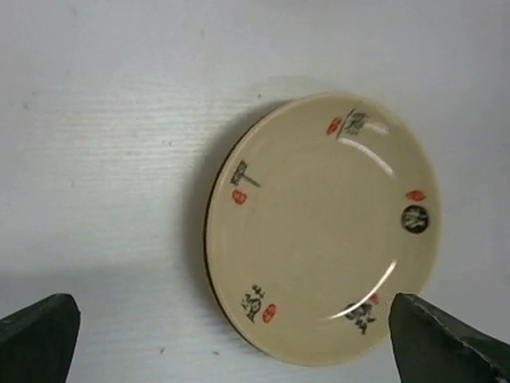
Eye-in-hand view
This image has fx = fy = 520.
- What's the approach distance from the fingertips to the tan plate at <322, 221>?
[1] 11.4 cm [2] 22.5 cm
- [1] 11.4 cm
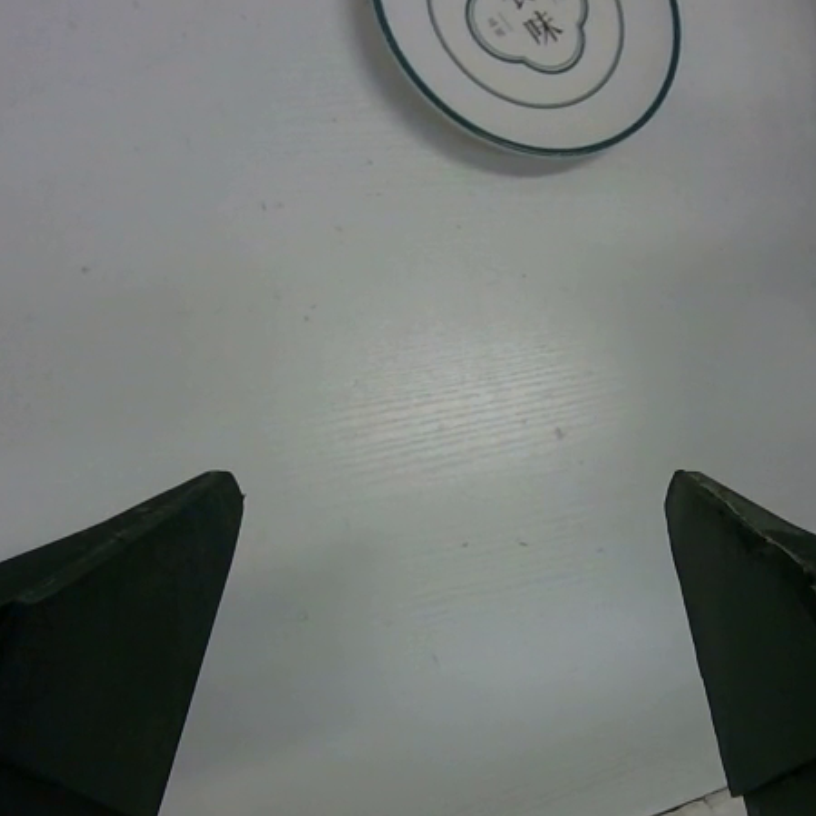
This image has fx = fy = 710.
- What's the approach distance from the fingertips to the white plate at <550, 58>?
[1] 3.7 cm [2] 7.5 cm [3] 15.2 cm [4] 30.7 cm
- [4] 30.7 cm
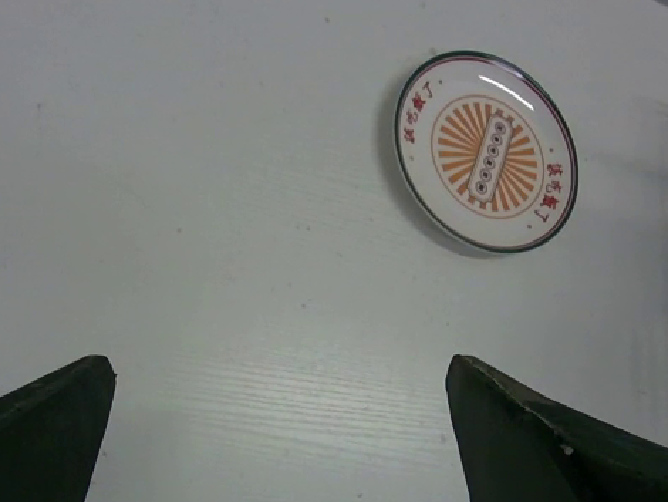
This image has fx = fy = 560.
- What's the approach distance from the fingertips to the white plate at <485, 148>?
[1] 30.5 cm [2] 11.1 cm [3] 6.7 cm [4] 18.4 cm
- [1] 30.5 cm
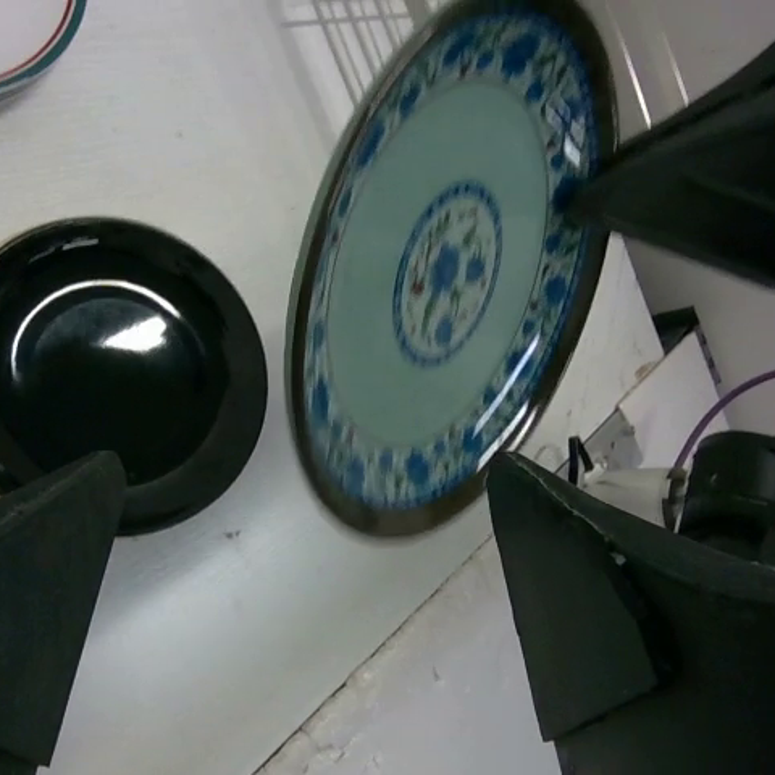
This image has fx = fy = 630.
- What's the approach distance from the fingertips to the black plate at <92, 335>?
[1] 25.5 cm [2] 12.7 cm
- [2] 12.7 cm
